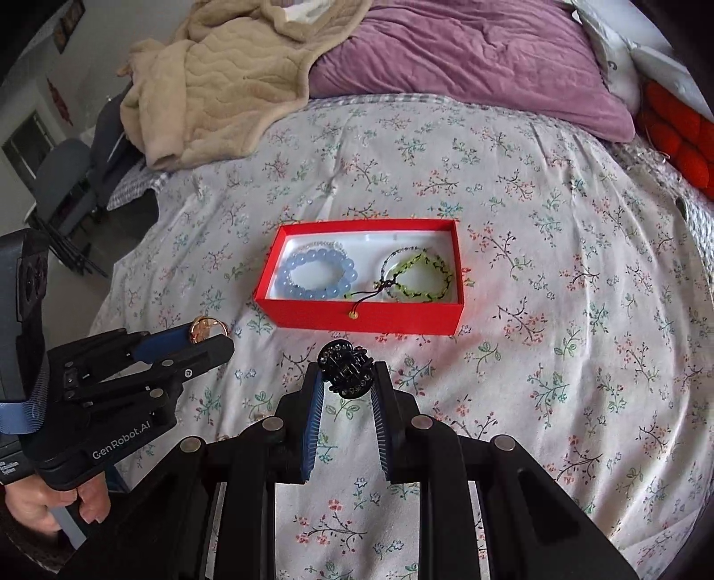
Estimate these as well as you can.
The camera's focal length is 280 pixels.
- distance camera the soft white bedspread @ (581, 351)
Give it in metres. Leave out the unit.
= 0.191
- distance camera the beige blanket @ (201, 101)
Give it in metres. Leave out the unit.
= 0.534
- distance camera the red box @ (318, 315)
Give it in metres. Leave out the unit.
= 0.243
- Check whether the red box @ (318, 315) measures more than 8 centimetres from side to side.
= Yes.
